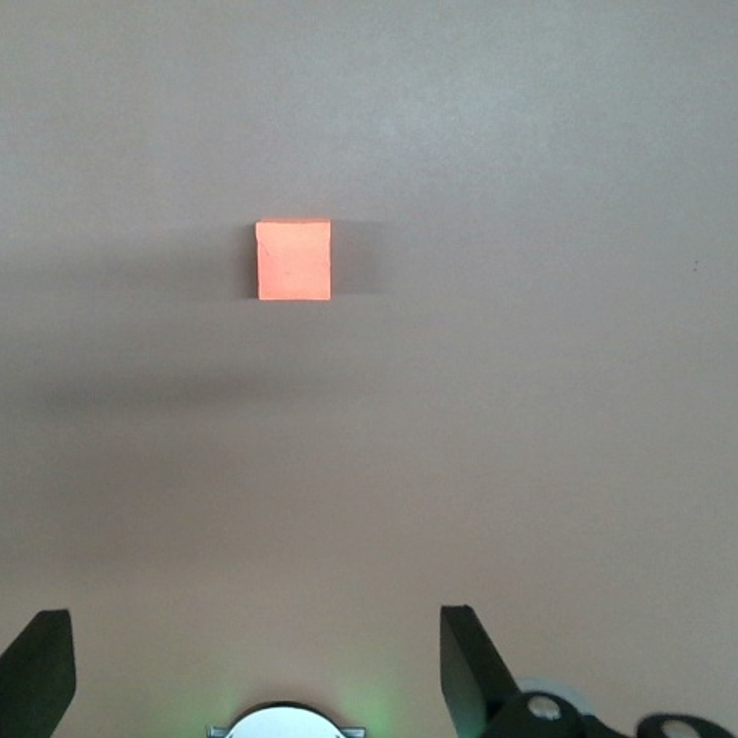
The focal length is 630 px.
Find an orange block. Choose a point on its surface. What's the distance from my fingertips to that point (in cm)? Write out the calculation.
Where the fingertips would meet: pixel (257, 616), depth ≈ 16.4 cm
Orange block: pixel (292, 245), depth ≈ 51.9 cm
Ahead = object depth - fingertip depth = 51.9 - 16.4 = 35.5 cm
Right of the fingertips ≈ 0.5 cm
Down from the fingertips ≈ -17.9 cm
Distance = √(ahead² + right² + down²) = √(35.5² + 0.5² + (-17.9)²) = 39.8 cm
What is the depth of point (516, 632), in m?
0.68
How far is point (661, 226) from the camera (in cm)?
53.7
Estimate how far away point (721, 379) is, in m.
0.58
